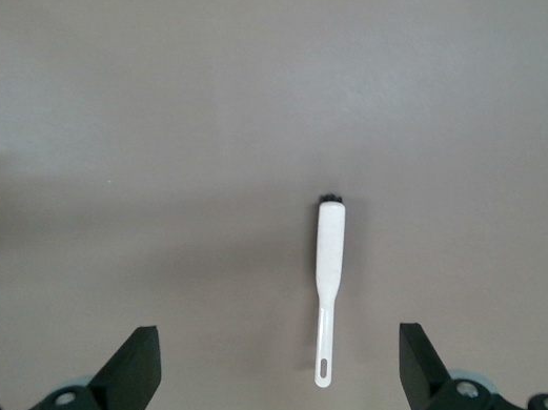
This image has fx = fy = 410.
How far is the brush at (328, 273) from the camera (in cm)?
65.3
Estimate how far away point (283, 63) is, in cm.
62.8
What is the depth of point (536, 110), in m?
0.636
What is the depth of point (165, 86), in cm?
63.5
